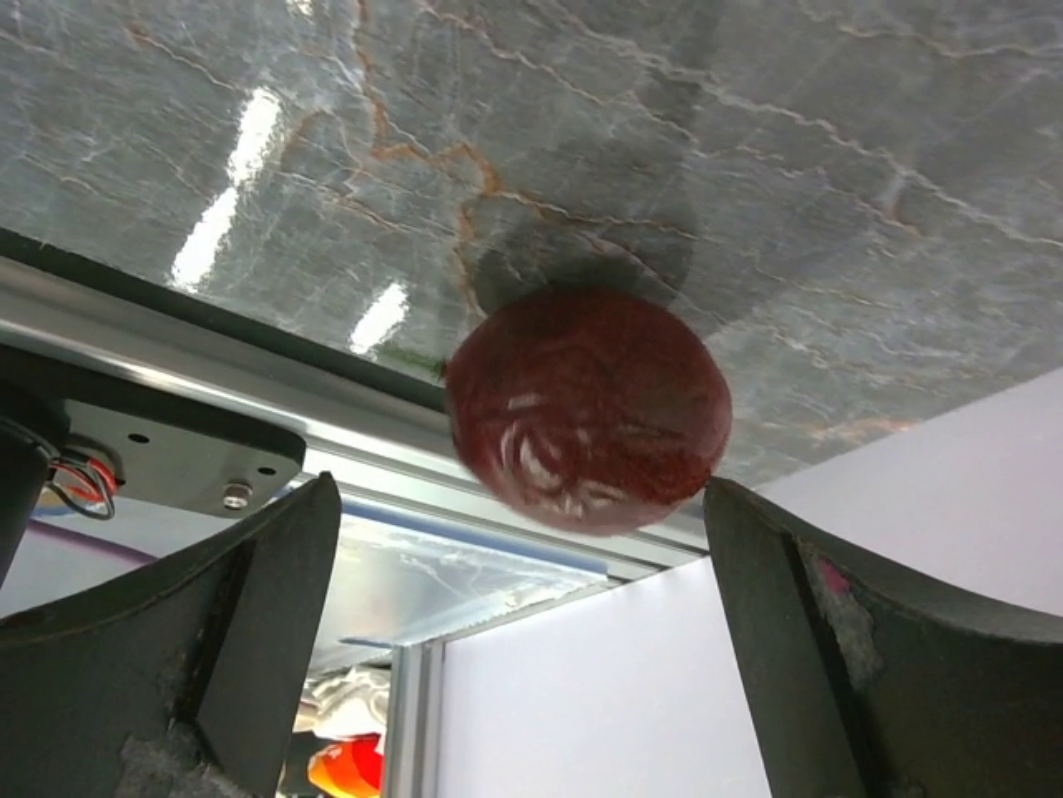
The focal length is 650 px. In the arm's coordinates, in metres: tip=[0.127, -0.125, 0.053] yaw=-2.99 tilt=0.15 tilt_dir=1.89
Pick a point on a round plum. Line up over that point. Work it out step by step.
Round plum: at (585, 411)
Spot straight below the gripper: (520, 491)
Gap right in the image ≈ 0.014 m
Gap up in the image ≈ 0.022 m
Image right, in the arm's axes = (cos(yaw), sin(yaw)) = (cos(-2.99), sin(-2.99)) = (-0.989, -0.151)
Image up, in the arm's axes = (-sin(yaw), cos(yaw)) = (0.151, -0.989)
Move = gap right * image right + gap up * image up = 0.014 * (-0.989, -0.151) + 0.022 * (0.151, -0.989) = (-0.011, -0.024) m
Goal = tip + move = (0.127, -0.125) + (-0.011, -0.024) = (0.116, -0.149) m
Length of the move = sqrt((-0.011)^2 + (-0.024)^2) = 0.026 m
Lined up to begin with (within 0.02 m)? 0.026 >= 0.02, so no
